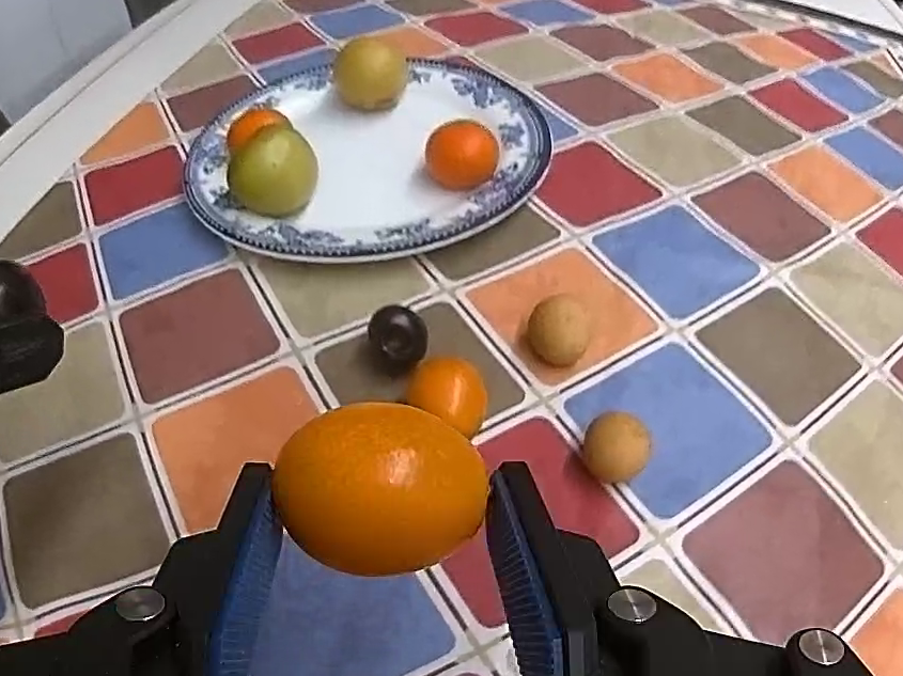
<question>Could a parallel gripper set to 0.02 m close around the orange located at <380, 504>?</question>
<answer>nope</answer>
